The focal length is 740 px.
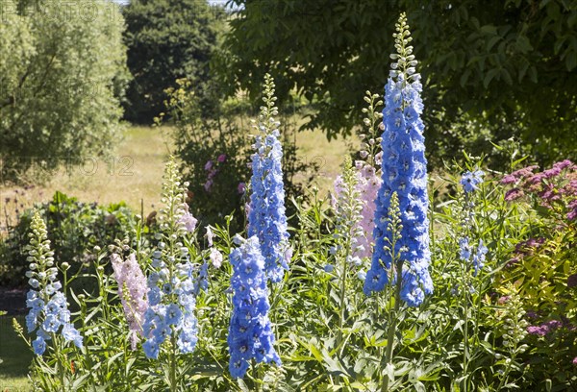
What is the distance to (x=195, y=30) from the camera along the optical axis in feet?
140

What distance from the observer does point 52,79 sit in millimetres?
23094

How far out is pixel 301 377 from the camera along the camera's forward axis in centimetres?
362

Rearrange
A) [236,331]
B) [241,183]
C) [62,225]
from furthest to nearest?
[62,225], [241,183], [236,331]

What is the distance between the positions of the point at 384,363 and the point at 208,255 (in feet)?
5.81

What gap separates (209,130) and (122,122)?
750 inches

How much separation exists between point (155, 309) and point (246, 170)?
25.2 ft

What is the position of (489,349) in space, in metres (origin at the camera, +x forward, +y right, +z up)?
(3.84, 1.04, -0.79)

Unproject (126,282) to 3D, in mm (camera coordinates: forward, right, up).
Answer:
(3639, -794, -427)

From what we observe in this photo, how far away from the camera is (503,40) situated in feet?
24.0

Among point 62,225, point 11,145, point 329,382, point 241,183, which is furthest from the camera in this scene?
point 11,145

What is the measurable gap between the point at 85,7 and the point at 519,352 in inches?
881

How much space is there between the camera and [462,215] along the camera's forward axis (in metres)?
3.52

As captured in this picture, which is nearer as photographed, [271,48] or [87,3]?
[271,48]

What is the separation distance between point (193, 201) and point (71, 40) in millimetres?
14515

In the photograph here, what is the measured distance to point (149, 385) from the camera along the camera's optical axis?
3.64m

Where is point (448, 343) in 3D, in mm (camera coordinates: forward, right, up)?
(4062, 876, -808)

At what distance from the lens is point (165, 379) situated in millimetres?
3270

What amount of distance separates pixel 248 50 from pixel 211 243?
5.80 metres

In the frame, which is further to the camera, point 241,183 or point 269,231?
point 241,183

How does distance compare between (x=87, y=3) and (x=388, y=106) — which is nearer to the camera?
(x=388, y=106)

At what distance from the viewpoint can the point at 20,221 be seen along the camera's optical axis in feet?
36.0

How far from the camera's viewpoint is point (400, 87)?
3.03 meters
